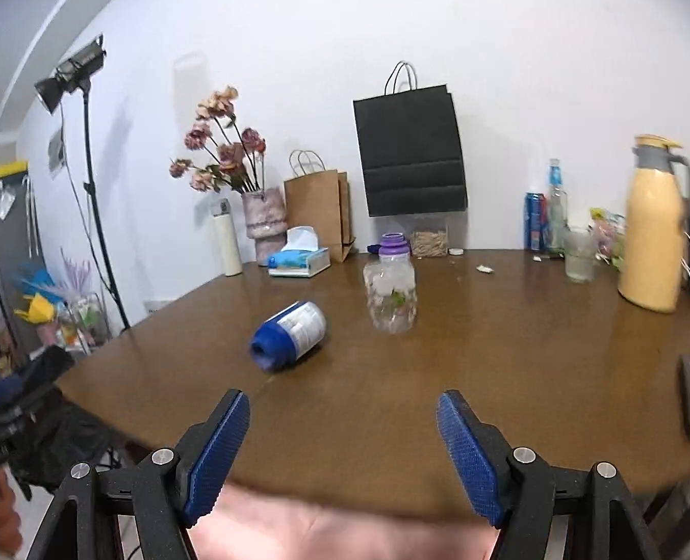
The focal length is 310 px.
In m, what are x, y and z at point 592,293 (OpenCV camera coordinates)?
(0.475, 0.013, 0.465)

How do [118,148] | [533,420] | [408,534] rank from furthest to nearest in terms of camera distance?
[118,148] > [533,420] > [408,534]

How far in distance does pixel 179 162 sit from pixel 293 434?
0.956m

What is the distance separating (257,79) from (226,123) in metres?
0.186

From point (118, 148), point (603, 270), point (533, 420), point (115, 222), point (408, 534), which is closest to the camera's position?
point (408, 534)

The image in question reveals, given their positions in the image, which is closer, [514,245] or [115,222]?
[514,245]

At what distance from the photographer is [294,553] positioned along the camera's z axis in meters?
0.174

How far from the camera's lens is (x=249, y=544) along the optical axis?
0.179m

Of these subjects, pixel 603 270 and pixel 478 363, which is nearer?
pixel 478 363

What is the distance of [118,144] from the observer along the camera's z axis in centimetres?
114.4

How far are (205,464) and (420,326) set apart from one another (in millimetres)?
410

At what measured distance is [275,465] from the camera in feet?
0.753

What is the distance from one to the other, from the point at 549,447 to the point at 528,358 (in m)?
0.146

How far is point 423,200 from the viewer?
2.438 feet

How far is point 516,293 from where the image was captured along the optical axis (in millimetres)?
512

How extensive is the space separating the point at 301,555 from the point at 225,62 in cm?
130.4

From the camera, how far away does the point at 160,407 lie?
31.9 centimetres

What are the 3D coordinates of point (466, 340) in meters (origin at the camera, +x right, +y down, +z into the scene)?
(0.163, 0.078, 0.392)

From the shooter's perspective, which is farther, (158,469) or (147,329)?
(147,329)

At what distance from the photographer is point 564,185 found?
0.710m

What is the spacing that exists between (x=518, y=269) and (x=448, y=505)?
0.603 meters

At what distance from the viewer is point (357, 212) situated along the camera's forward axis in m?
0.937

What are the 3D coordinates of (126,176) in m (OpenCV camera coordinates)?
(-1.041, -0.529, 1.185)
